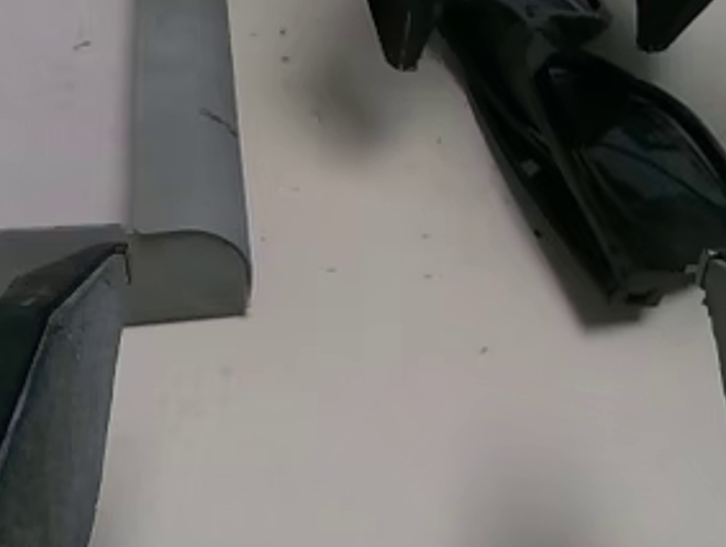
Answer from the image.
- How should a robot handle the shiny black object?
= Grip it gently by its outer edge so the glossy face doesn't get scratched.
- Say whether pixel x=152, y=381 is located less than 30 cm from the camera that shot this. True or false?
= True.
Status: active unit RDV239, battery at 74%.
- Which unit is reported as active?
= Unit RDV239
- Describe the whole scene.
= A pale, lightly speckled surface holds a glossy black object at the upper right and a grey piece with a rounded edge on the left. Parts of a gripper reach in from the lower left and the right edge, and more dark pointed parts show at the top.
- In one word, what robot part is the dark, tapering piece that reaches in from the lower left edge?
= Gripper
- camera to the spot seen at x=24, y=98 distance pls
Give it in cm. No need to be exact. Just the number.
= 25
